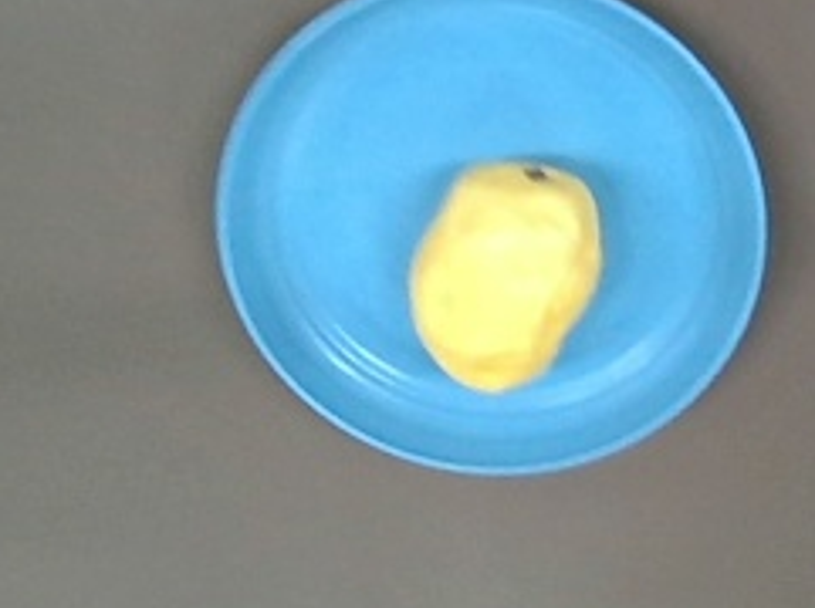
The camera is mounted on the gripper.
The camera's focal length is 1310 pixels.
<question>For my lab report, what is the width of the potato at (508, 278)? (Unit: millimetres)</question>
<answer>Best guess: 63 mm.</answer>
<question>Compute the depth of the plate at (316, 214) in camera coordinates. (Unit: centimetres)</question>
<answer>It's 48.7 cm away.</answer>
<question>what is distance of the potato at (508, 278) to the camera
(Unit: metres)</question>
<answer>Approximately 0.458 m.</answer>
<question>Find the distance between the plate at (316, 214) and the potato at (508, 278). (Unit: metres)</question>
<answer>I get 0.082 m.</answer>
